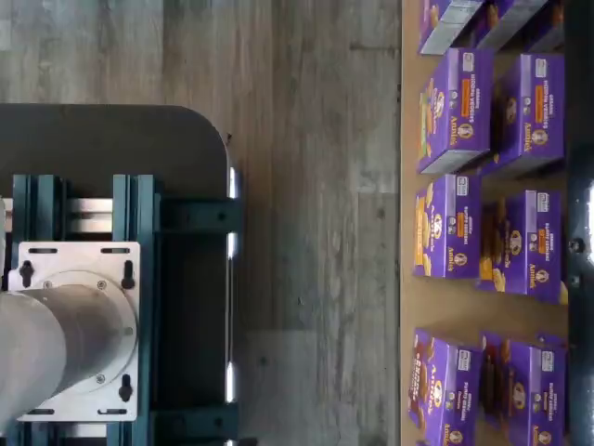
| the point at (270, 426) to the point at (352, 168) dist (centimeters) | 47.3 |
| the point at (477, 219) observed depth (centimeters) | 73.1 |
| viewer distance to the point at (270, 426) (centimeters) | 97.0 |
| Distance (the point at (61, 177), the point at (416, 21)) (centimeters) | 62.9 |
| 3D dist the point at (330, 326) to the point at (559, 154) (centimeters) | 46.4 |
